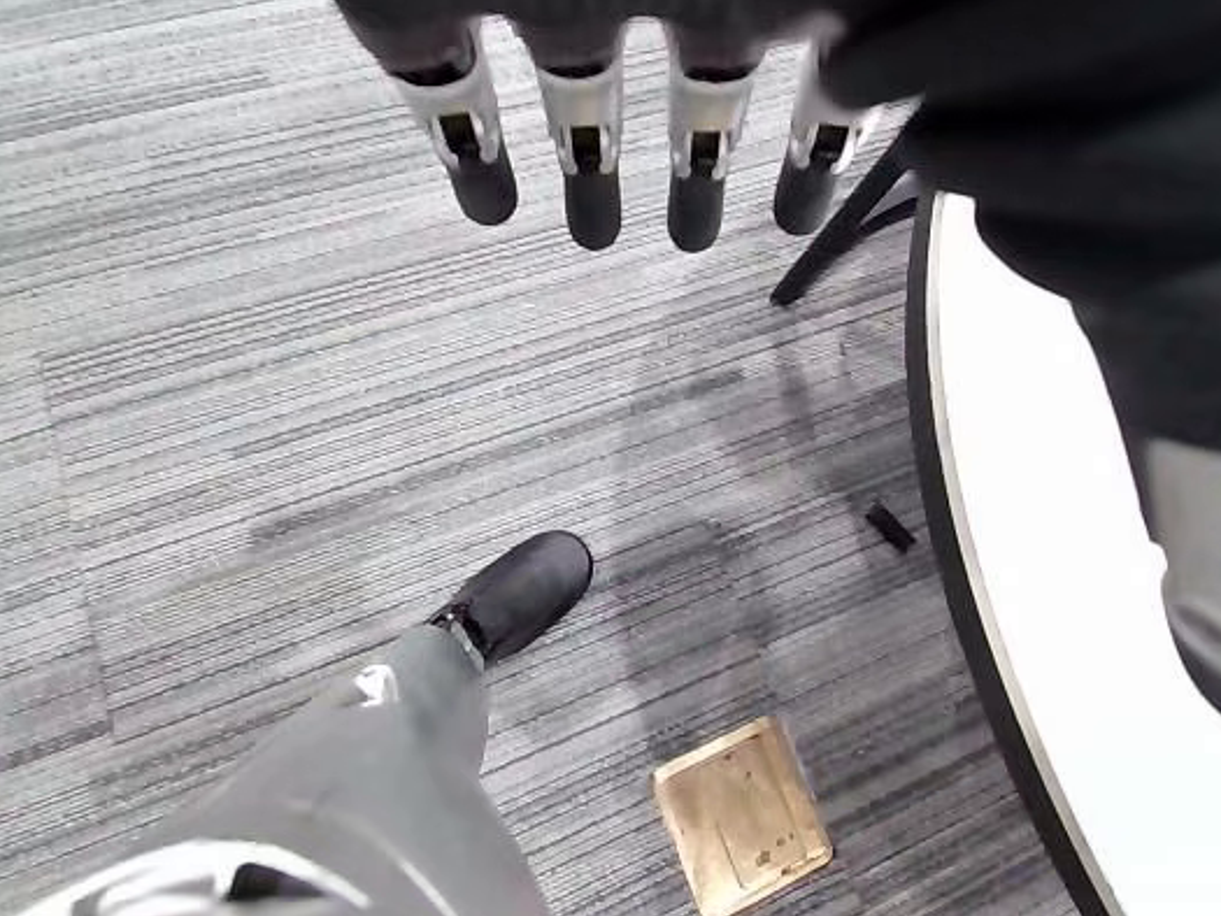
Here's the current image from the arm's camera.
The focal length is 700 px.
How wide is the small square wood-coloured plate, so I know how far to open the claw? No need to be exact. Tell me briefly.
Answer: The span of the small square wood-coloured plate from edge to edge is 109 mm.
